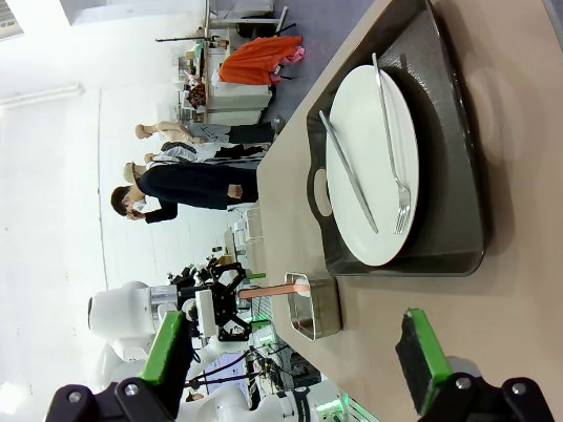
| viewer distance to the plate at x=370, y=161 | 0.49 metres |
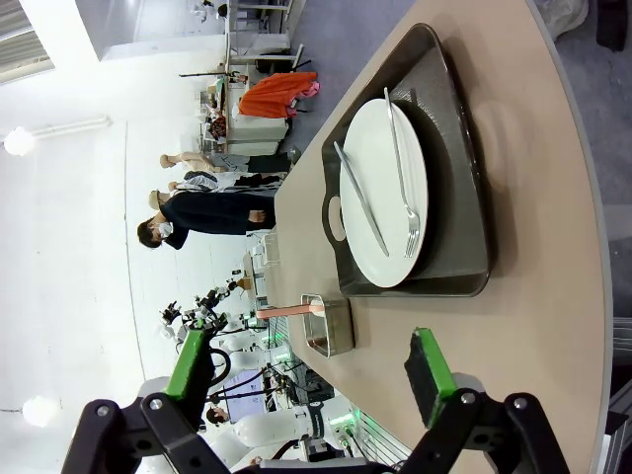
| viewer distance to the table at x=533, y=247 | 0.27 metres |
